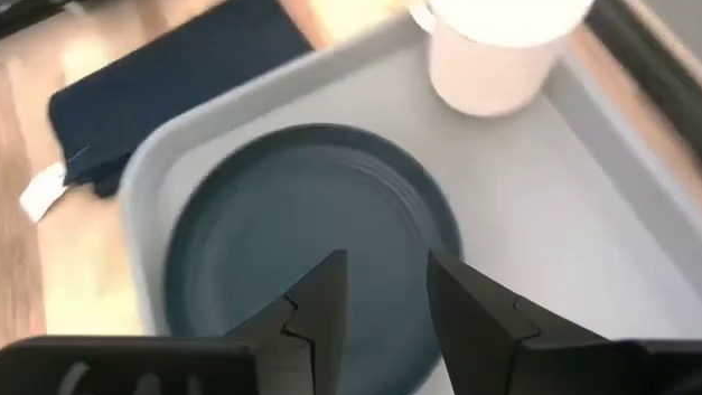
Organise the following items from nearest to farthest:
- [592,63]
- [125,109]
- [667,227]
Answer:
[667,227]
[592,63]
[125,109]

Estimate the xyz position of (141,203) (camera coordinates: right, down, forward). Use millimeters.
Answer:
(-164, 4, 284)

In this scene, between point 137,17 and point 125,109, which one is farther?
point 137,17

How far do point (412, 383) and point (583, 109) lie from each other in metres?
0.222

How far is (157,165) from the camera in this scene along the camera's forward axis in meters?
0.297

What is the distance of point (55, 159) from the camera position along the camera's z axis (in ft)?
1.073

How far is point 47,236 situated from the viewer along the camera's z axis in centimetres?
30.3

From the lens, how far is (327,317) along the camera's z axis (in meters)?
0.070

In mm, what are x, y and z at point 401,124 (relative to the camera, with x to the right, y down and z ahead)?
(40, -57, 288)

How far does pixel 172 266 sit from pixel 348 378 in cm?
13.9

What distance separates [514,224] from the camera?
25.3 cm

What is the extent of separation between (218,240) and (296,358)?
0.228 meters

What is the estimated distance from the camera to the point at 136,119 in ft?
1.024

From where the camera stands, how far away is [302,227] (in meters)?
0.261

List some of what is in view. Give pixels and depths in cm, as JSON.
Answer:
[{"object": "plate", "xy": [296, 220], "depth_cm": 26.2}]

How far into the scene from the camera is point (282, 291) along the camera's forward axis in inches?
9.83

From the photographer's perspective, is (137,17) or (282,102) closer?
(282,102)

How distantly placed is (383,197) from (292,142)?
77mm
